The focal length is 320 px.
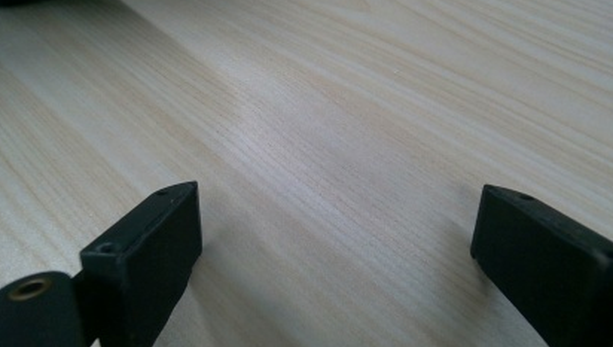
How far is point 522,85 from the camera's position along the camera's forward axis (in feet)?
0.45

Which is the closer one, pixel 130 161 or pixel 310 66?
pixel 130 161

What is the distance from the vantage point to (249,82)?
0.14m

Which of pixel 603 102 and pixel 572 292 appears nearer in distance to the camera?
pixel 572 292

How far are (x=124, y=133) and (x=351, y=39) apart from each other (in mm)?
105

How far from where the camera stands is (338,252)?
103 millimetres

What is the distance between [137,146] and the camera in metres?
0.12

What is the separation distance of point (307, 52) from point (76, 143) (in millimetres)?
100

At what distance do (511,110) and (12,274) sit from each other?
0.603ft

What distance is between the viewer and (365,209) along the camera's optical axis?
0.360ft

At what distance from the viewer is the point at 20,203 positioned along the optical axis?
0.11 metres

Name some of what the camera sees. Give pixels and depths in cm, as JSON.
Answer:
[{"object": "table", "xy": [347, 107], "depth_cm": 13.0}]

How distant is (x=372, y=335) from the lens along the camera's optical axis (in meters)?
0.09

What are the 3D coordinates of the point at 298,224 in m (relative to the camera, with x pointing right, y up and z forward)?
(-0.003, -0.017, 0.107)

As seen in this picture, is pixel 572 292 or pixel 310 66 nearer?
pixel 572 292

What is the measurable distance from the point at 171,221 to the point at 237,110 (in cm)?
7.1

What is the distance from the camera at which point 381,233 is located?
106mm

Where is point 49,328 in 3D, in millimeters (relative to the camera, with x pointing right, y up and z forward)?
(-34, -21, 43)
